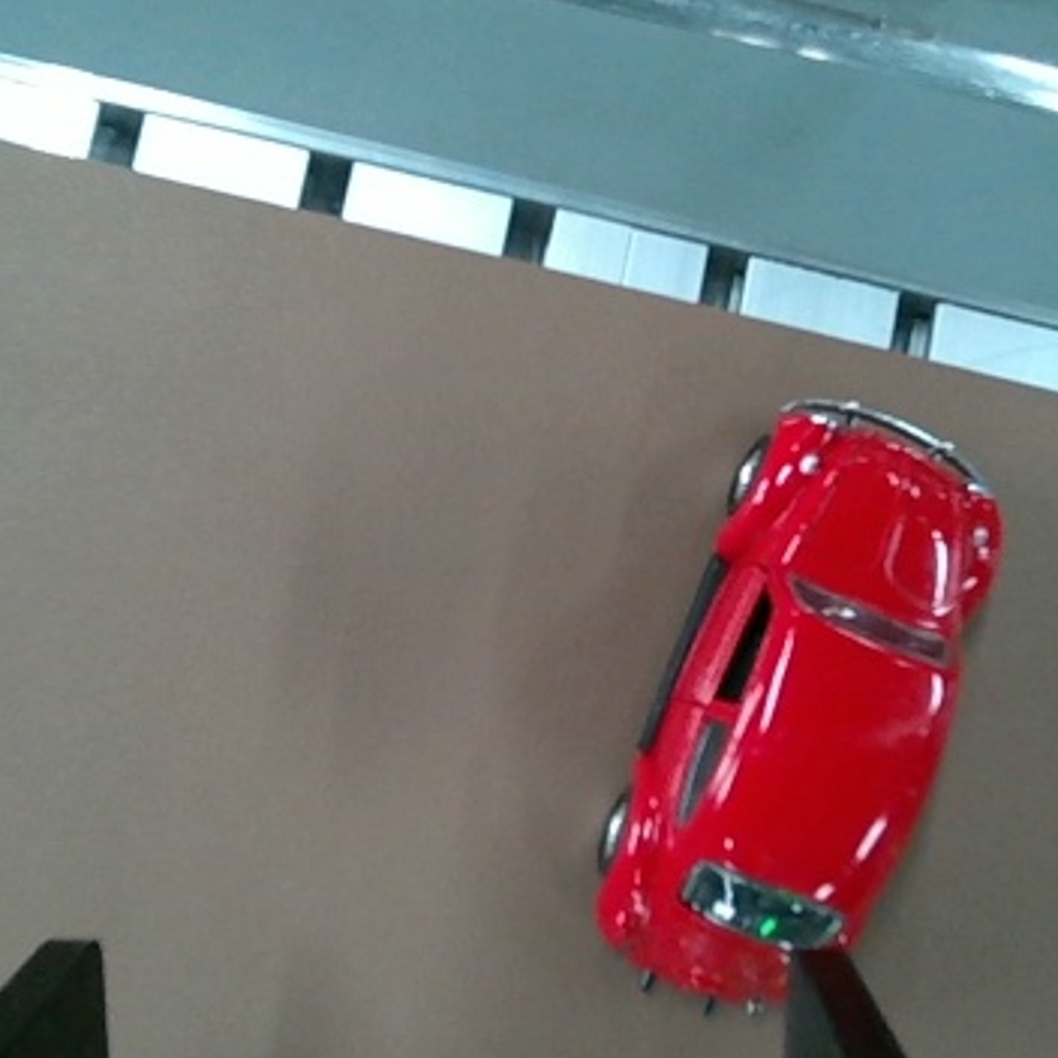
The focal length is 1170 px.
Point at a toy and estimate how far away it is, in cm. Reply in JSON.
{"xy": [755, 834], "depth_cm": 18.3}
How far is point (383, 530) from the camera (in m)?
0.215
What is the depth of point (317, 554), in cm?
21.3
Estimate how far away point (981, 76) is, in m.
1.044
